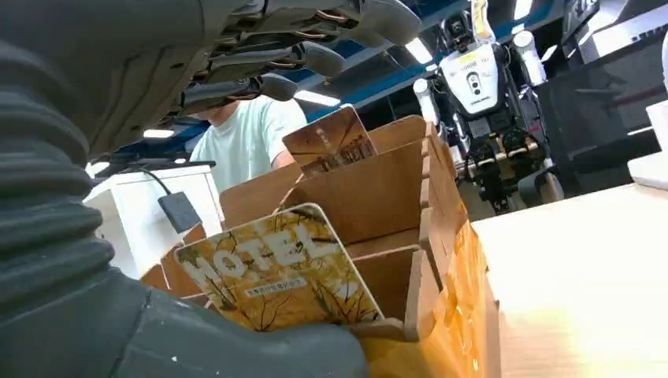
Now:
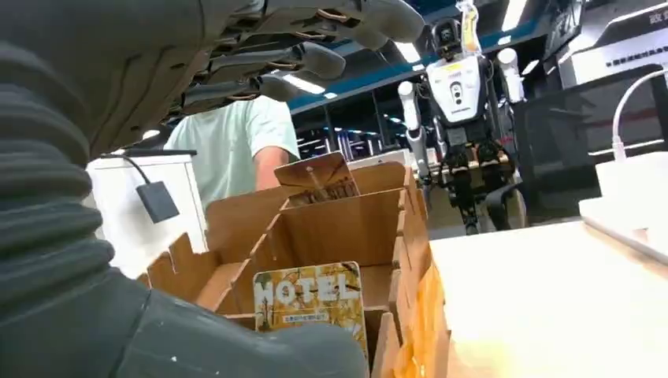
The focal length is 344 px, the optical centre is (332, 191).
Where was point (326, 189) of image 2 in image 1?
[340, 152]
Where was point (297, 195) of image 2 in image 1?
[310, 164]
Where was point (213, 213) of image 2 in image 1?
[227, 201]
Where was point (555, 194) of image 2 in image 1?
[593, 173]
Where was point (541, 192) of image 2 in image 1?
[577, 172]
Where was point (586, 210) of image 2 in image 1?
[638, 171]
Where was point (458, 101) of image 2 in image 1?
[477, 92]
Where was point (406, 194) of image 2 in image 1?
[430, 143]
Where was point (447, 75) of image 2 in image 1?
[461, 66]
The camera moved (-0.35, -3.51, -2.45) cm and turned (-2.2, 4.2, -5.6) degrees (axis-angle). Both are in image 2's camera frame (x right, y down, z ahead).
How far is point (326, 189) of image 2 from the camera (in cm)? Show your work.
Same point in image 1: (340, 152)
Lens distortion: small
Without the rotation = (340, 152) rotated by (2.2, -4.2, 5.6) degrees = (319, 138)
Shift in y = 138 - 189 = -51 px
Pixels from centre = 138 - 191 = -53 px
Depth = (focal length · move down - pixels from centre · move ahead) / shift = (344 · (-3.51) - (-53) · (-2.45)) / (-51) = (-1207.44 - 129.85) / (-51) = -1337.29 / (-51) = 26.2 cm
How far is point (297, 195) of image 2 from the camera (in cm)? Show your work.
Same point in image 1: (310, 164)
Lens distortion: small
Without the rotation = (310, 164) rotated by (2.2, -4.2, 5.6) degrees = (288, 147)
Shift in y = 147 - 195 = -48 px
Pixels from centre = 147 - 191 = -44 px
Depth = (focal length · move down - pixels from centre · move ahead) / shift = (344 · (-3.51) - (-44) · (-2.45)) / (-48) = (-1207.44 - 107.8) / (-48) = -1315.24 / (-48) = 27.4 cm
